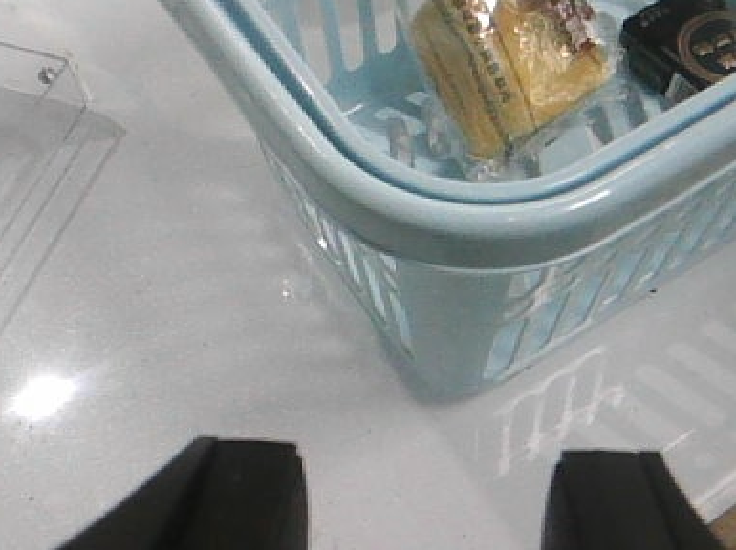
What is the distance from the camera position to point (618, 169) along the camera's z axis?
23.7 cm

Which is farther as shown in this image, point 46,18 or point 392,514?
point 46,18

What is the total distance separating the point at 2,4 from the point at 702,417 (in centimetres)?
42.8

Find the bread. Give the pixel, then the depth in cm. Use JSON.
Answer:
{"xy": [499, 48], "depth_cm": 41.4}

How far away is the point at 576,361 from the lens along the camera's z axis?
0.409 m

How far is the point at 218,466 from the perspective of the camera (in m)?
0.111

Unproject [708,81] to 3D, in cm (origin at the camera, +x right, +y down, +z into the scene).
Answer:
(16.3, -9.3, 44.2)

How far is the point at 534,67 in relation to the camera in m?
0.416

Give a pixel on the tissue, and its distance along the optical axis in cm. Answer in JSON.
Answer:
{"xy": [694, 39], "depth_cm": 45.6}

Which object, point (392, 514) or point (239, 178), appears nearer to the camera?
point (392, 514)

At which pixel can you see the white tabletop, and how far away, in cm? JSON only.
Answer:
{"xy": [205, 300], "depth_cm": 43.6}

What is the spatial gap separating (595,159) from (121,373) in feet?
0.842

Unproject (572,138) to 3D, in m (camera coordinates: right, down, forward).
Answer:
(0.103, -0.069, 0.466)

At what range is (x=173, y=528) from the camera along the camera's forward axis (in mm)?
95

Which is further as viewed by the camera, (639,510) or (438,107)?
(438,107)

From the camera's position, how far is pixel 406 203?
231mm

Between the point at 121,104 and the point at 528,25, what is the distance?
0.706 ft

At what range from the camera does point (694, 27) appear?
460 millimetres

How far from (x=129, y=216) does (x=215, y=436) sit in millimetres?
125

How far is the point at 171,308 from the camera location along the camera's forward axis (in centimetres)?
43.5

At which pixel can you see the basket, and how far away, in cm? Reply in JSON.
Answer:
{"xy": [377, 212], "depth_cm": 23.2}
